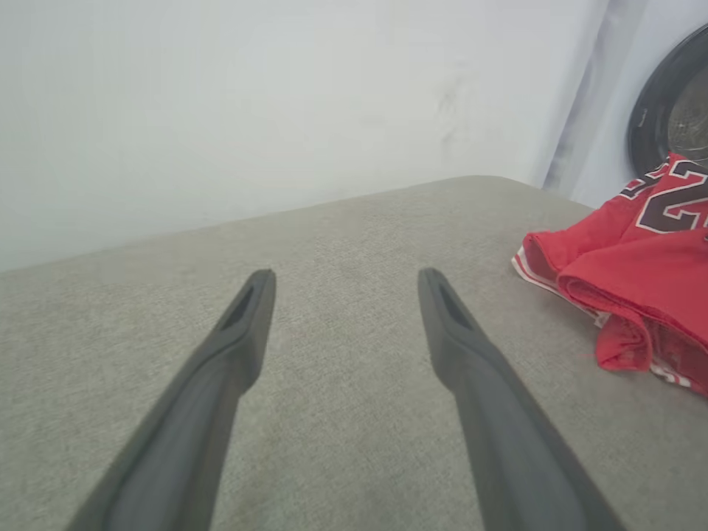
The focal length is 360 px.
### I want to know how far the pale wall located at [221, 110] is from the camera. In m, please. Format: JSON
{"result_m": 0.488}

### distance camera the spot at pixel [361, 362]
In m, please. Format: JSON
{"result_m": 0.232}

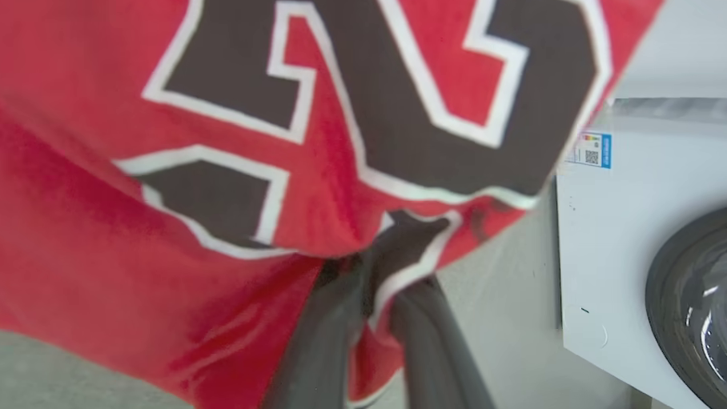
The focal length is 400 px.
### I want to know how far the spot at pixel [712, 10] is from the camera. In m, please. Format: JSON
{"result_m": 0.535}

### distance camera the spot at pixel [702, 3]
In m, please. Format: JSON
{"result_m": 0.530}

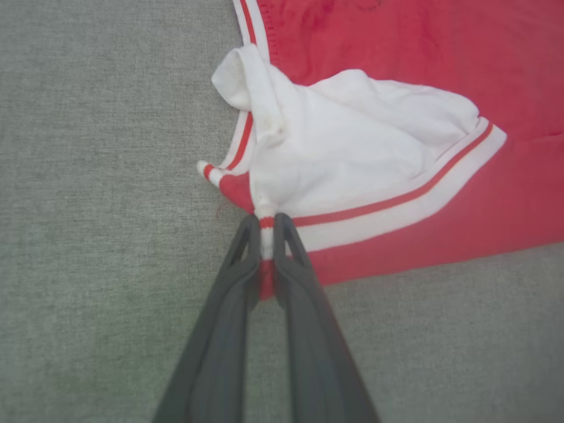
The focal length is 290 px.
### I want to know how far the folded white sleeve located at [349, 141] is from the camera. In m, please. Format: JSON
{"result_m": 0.138}

### distance camera the spot at pixel [86, 126]
In m, please. Format: JSON
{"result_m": 0.138}

